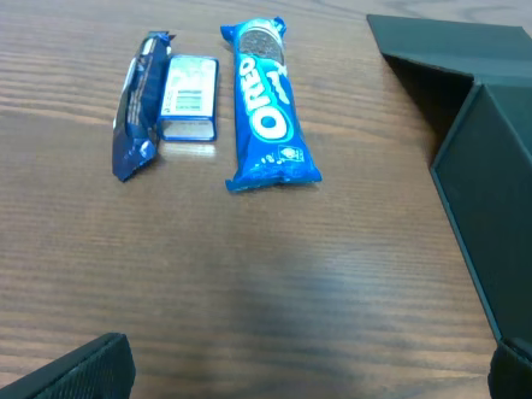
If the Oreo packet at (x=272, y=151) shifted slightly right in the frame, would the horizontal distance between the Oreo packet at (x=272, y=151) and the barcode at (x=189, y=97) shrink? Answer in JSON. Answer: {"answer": "no"}
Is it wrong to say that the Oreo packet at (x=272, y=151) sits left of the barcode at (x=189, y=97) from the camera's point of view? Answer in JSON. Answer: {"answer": "yes"}
